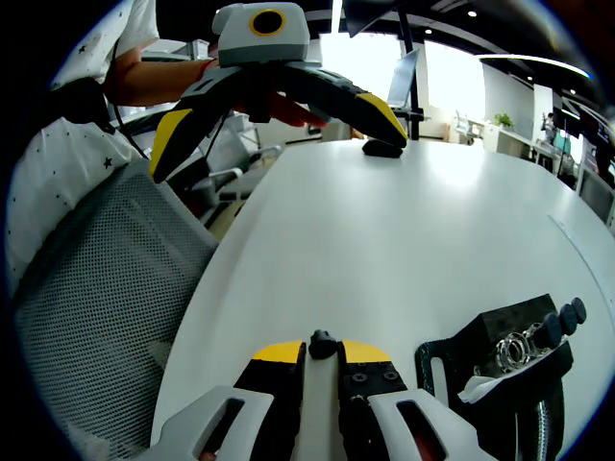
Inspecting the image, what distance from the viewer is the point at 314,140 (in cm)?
357.8

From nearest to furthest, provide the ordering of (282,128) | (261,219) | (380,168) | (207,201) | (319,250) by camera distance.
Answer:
1. (319,250)
2. (261,219)
3. (380,168)
4. (207,201)
5. (282,128)

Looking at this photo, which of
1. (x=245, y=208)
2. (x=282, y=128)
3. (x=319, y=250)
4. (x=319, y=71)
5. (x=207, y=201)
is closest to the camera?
(x=319, y=71)

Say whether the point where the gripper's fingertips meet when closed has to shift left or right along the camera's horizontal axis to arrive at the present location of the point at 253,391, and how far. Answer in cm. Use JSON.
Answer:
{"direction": "left", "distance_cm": 2.7}

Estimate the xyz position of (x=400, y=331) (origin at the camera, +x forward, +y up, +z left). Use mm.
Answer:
(127, -61, -59)

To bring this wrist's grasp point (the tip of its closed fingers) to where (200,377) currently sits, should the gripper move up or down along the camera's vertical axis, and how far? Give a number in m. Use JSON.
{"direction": "down", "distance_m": 0.037}

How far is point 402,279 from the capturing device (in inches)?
6.37

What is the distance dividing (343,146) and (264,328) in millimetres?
511

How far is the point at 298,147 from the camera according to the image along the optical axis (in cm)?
56.9

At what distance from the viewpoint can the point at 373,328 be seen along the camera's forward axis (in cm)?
13.3

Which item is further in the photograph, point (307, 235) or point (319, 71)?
point (307, 235)

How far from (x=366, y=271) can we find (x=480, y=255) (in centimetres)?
13.0

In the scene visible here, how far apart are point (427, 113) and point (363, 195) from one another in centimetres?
468.4

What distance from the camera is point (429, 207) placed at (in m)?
0.240

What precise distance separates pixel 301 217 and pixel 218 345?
0.578ft

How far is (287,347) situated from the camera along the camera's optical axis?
97 mm

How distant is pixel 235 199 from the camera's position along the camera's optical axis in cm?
122.4

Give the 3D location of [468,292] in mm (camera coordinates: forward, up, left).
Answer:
(138, -40, -131)

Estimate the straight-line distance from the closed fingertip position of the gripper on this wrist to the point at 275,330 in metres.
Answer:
0.039

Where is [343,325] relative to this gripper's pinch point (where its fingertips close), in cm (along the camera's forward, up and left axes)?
(1.4, 0.4, -1.5)

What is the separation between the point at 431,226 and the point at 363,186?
130 millimetres

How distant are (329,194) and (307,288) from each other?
170 millimetres

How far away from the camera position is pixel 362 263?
18.3 cm

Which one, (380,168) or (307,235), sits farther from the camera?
(380,168)

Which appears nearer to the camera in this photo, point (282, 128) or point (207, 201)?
point (207, 201)

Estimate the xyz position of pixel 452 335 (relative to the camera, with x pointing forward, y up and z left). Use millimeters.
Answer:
(114, -65, -98)

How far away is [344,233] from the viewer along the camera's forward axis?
219mm
